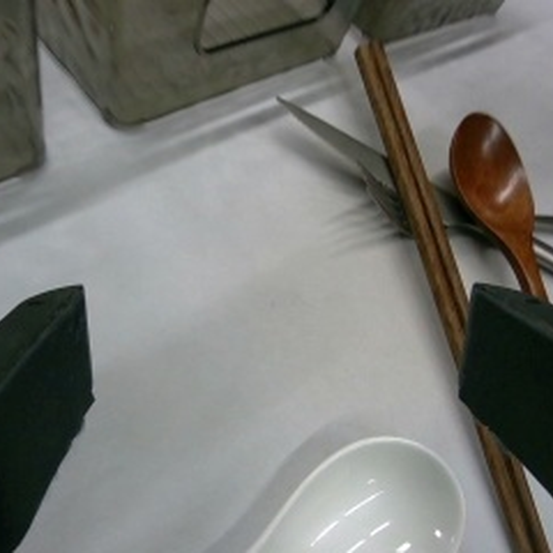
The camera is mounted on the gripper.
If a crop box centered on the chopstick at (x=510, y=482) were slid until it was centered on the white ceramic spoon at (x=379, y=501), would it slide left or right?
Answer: left
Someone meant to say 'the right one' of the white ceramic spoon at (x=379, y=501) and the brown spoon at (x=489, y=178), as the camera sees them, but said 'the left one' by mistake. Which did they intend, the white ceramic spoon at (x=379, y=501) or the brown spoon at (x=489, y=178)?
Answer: the brown spoon
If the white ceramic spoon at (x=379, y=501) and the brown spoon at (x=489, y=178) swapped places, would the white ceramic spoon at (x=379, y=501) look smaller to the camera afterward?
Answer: yes
